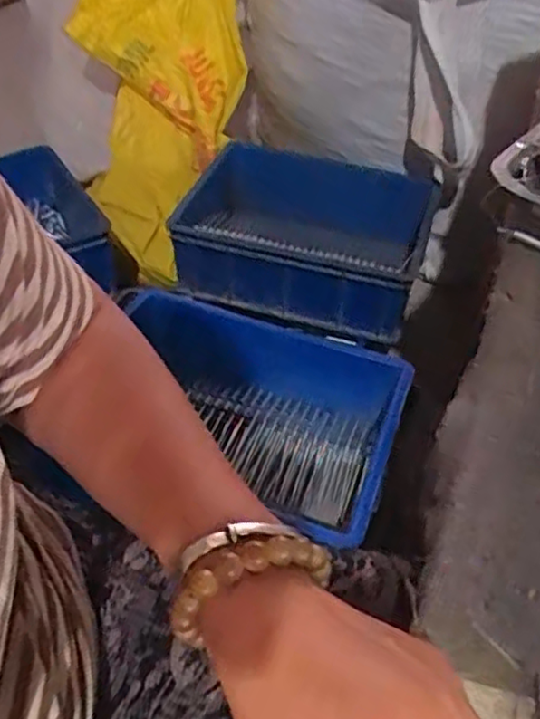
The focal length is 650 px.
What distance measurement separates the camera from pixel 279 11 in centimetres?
120.4

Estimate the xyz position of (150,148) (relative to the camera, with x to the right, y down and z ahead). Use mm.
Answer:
(-255, -453, 1395)

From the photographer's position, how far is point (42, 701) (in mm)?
341

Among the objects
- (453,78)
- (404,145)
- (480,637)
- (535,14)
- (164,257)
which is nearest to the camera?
(480,637)

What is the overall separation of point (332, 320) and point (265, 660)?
0.866 m

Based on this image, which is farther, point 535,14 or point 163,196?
point 163,196

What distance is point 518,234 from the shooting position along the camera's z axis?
52.0 centimetres

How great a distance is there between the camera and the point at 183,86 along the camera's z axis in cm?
132.1

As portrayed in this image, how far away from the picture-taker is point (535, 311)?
46.1 centimetres

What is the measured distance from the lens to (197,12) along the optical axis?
4.377ft

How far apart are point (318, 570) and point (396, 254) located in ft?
3.139

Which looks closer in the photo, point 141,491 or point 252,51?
point 141,491

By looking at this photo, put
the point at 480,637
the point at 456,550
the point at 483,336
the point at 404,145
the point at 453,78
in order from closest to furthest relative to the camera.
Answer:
the point at 480,637
the point at 456,550
the point at 483,336
the point at 453,78
the point at 404,145

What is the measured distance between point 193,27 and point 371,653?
53.47 inches

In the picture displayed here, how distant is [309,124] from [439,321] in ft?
1.653

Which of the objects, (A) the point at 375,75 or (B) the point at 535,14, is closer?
(B) the point at 535,14

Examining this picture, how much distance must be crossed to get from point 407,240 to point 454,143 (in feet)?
0.624

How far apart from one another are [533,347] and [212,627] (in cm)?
28.9

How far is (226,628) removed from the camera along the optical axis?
25.8 cm

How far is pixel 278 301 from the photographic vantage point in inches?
43.02

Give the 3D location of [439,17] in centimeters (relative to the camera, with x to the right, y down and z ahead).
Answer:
(26.3, -52.9, 99.8)

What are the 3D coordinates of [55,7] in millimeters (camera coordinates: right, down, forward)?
(-562, -924, 1709)

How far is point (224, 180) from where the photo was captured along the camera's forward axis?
1312 millimetres
